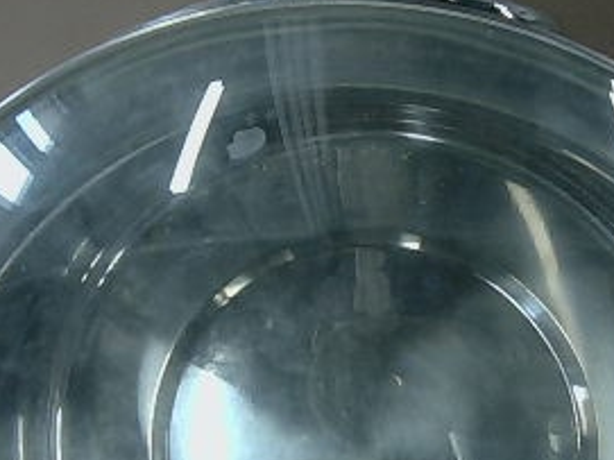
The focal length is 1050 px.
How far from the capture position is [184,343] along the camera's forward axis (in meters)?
0.306

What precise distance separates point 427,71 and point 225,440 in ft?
0.450

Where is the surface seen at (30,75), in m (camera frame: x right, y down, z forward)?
(-0.091, -0.051, 0.361)

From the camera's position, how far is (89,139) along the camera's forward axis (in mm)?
245

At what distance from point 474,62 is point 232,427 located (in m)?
0.143

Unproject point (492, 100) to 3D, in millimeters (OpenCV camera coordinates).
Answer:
(41, -28, 229)

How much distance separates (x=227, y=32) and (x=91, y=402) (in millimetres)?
120

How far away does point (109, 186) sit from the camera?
0.856 feet

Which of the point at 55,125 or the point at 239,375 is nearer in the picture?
the point at 55,125

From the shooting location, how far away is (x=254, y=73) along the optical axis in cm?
24.0

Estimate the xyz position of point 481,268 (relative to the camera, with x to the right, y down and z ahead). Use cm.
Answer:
(5.0, 1.1, 29.9)

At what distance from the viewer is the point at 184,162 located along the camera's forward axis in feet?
0.864

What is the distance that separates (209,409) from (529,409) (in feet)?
0.311

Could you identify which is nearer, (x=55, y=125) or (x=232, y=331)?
(x=55, y=125)

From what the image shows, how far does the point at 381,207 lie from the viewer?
29.0cm

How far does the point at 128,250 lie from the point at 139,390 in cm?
4.6

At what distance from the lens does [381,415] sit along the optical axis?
1.026 ft

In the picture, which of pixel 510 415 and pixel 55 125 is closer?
pixel 55 125

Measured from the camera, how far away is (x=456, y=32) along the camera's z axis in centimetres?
21.8

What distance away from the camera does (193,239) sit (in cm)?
28.9

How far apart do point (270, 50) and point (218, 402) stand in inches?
4.76
